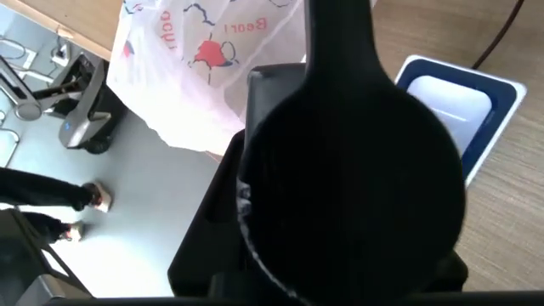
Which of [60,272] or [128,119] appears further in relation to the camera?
[128,119]

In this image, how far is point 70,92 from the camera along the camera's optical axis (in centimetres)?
172.1

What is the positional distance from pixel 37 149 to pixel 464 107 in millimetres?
2914

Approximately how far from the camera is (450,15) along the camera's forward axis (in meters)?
0.311

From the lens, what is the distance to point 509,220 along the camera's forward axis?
246mm

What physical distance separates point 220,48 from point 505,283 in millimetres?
430

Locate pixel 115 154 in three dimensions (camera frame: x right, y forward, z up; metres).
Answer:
(-1.008, 1.782, -0.018)

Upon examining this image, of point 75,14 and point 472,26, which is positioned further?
point 75,14

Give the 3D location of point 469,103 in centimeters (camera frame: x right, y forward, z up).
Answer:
(16.0, 22.5, 3.9)

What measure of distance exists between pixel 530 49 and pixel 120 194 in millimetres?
1851

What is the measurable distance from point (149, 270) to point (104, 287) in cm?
33.9

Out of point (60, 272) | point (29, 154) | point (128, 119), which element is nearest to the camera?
point (60, 272)

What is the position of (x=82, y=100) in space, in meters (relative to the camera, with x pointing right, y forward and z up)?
(-1.169, 1.701, 0.313)

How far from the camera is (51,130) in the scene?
2.237 m

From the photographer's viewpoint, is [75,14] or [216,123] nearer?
[216,123]

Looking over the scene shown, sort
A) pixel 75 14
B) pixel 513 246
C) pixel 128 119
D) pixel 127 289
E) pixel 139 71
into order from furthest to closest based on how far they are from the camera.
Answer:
pixel 128 119 → pixel 127 289 → pixel 75 14 → pixel 139 71 → pixel 513 246

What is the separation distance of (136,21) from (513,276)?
16.36 inches

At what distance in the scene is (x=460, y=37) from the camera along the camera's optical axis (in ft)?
0.985

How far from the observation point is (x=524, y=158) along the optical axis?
0.251 metres

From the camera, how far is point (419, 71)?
0.807 feet

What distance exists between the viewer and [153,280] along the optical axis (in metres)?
1.403

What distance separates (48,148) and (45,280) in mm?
2317

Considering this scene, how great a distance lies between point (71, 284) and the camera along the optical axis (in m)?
0.415
